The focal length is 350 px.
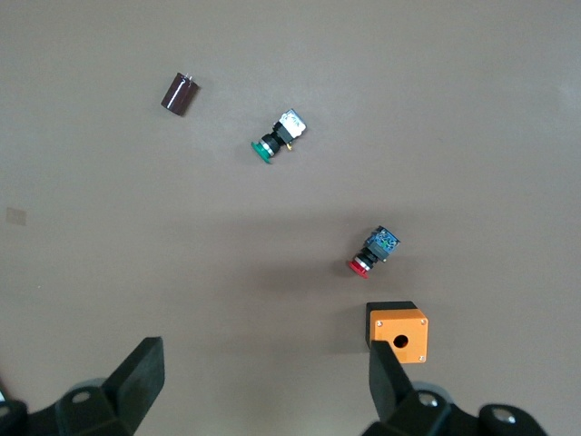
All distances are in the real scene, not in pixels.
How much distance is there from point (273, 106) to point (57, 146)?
32.7cm

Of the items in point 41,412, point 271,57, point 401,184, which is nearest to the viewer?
point 41,412

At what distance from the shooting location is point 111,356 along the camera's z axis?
0.581 meters

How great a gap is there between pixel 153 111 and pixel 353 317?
0.442m

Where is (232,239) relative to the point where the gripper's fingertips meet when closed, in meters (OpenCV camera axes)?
(-0.082, -0.029, 0.382)

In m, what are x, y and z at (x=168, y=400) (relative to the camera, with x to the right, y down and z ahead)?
(-0.213, 0.309, 0.597)

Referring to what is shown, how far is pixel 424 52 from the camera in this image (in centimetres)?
49.8

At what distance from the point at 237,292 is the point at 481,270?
15.45 inches

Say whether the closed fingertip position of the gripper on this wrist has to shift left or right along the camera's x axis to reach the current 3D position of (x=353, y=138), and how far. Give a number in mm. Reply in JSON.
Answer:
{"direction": "right", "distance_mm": 101}

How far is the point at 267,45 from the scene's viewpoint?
1.623 ft

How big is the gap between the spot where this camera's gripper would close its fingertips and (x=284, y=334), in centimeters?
43.2

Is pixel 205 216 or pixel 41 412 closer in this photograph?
pixel 41 412

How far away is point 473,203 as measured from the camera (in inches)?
21.22

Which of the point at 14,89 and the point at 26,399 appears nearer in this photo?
the point at 14,89

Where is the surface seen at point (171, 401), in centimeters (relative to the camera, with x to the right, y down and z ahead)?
(-20.9, 31.3, 59.7)

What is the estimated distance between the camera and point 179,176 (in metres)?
0.527

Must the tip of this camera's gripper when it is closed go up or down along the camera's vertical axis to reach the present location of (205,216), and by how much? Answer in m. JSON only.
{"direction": "up", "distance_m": 0.064}

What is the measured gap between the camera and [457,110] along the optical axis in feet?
1.683

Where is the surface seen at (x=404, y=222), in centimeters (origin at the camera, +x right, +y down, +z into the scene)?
(17.3, 0.4, 54.3)

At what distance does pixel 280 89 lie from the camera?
50.6cm

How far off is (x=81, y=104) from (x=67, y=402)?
52.0 centimetres

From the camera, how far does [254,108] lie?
51.0 centimetres

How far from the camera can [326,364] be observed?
0.587 m

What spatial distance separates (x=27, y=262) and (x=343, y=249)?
0.500 m

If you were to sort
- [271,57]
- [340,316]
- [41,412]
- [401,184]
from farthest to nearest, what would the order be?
[340,316] > [401,184] > [271,57] > [41,412]

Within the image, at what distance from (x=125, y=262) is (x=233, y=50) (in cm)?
36.0

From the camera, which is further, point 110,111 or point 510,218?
point 510,218
